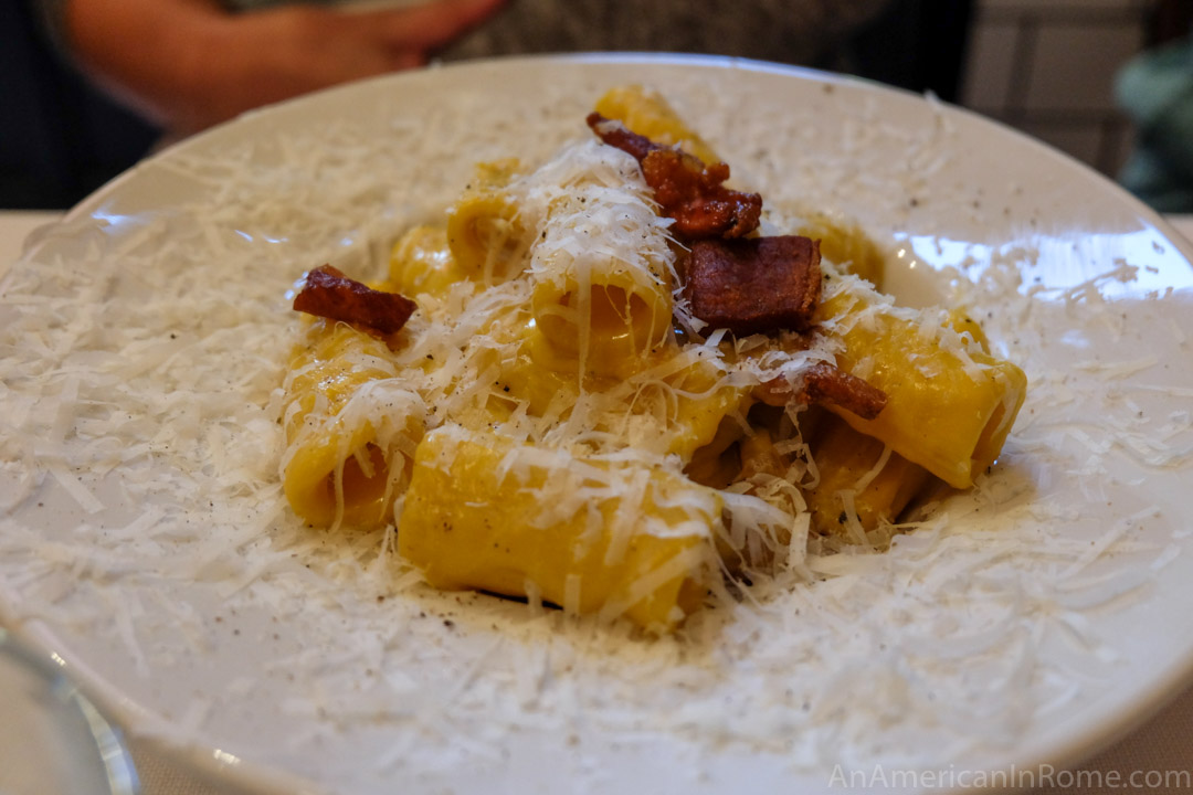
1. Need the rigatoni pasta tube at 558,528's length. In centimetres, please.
4.6
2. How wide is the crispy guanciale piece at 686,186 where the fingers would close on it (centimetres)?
1.1
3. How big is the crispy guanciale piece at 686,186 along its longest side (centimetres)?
3.5
